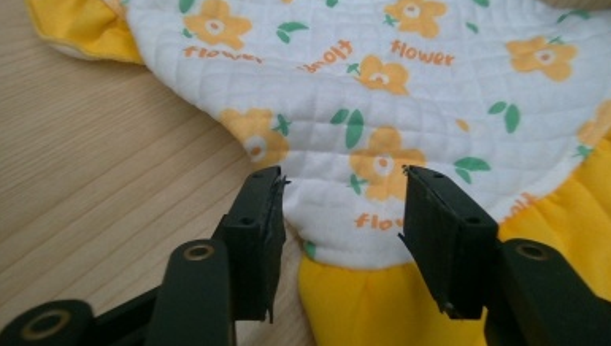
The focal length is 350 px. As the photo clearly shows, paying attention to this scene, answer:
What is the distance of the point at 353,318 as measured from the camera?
11.0 centimetres

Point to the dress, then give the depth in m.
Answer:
(386,80), 0.151 m

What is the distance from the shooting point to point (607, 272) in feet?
0.39

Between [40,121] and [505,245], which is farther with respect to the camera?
[40,121]

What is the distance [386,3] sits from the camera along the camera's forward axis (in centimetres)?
17.4

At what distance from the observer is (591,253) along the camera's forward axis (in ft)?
0.40

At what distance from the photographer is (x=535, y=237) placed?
0.411 ft

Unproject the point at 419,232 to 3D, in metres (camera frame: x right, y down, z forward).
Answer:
(0.030, 0.015, 0.089)

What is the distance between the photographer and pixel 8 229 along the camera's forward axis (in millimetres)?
127

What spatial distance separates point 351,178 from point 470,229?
66 mm

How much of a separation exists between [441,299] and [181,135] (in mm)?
118

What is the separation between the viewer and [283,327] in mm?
116

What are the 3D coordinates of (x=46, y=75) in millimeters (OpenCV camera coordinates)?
(-119, -45, 159)

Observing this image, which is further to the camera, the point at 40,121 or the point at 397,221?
the point at 40,121

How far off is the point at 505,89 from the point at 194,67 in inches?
5.21

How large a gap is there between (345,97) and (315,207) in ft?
0.14

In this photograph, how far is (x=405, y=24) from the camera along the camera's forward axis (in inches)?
6.53

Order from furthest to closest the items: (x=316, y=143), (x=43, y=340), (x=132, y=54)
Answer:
(x=132, y=54) > (x=316, y=143) > (x=43, y=340)
